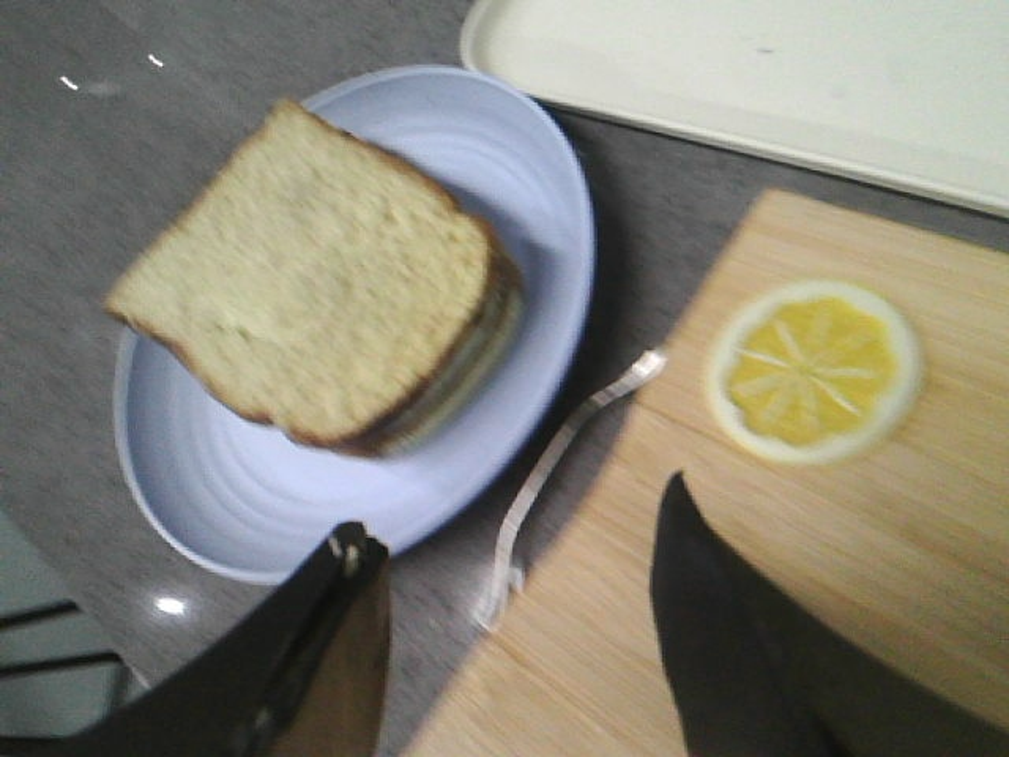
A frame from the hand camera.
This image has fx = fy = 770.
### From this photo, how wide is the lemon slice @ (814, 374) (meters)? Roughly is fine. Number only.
0.06

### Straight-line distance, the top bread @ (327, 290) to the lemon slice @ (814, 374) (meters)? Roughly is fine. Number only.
0.16

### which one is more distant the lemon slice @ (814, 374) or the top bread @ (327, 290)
top bread

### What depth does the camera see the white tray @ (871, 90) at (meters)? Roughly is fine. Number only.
0.27

